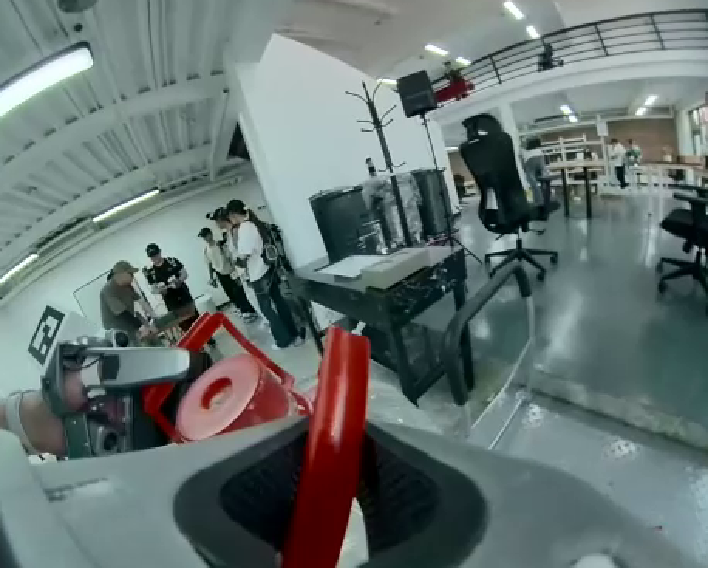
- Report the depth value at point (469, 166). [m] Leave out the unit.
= 1.63
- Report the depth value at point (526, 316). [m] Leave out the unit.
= 1.21
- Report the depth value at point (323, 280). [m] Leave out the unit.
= 1.06
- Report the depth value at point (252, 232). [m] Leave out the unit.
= 1.96
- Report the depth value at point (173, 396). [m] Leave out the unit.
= 0.15
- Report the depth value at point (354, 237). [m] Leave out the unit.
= 2.35
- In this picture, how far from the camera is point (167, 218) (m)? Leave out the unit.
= 3.40
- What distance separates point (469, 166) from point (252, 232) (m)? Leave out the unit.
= 1.88
